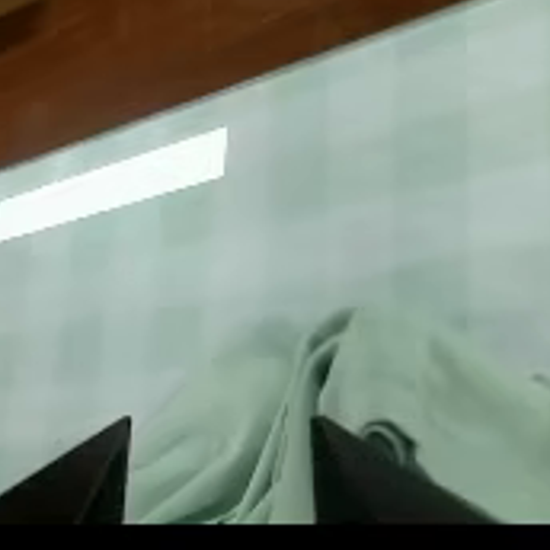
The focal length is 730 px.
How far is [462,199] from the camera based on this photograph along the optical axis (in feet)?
1.224

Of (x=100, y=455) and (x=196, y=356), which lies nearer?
(x=100, y=455)

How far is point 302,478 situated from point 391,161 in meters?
0.172

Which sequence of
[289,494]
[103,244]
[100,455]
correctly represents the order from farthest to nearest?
[103,244]
[289,494]
[100,455]

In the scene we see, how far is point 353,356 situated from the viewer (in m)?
0.373

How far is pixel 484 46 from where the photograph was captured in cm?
39.5

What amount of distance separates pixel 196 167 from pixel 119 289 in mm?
92

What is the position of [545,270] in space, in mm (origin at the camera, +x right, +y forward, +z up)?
(122, 343, 2)

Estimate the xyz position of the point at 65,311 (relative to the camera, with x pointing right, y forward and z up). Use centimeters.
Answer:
(-14.1, 48.6, -2.5)

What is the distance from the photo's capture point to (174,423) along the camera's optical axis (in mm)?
415

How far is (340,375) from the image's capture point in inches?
14.61

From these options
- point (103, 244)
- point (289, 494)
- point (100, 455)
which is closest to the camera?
point (100, 455)

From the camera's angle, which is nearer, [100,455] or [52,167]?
[100,455]

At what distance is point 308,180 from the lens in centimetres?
42.1

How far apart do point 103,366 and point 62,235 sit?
0.112 m

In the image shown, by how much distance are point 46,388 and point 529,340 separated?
299 millimetres

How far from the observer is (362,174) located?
1.328 ft

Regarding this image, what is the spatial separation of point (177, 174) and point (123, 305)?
0.092 metres

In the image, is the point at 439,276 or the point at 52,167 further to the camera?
the point at 52,167

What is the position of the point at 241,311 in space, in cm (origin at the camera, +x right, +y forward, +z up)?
(-1.9, 41.7, -2.1)

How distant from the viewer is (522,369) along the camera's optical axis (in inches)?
13.18

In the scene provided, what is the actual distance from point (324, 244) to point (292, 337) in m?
0.054

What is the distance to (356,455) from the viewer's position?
167mm
